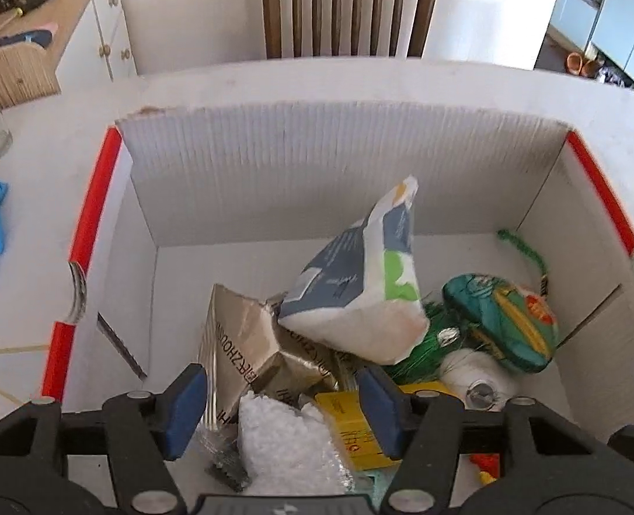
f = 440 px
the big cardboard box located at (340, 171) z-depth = 258 millimeters
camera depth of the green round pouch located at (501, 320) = 226 millimeters
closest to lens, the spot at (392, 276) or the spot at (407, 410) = the spot at (407, 410)
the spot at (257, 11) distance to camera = 984 millimeters
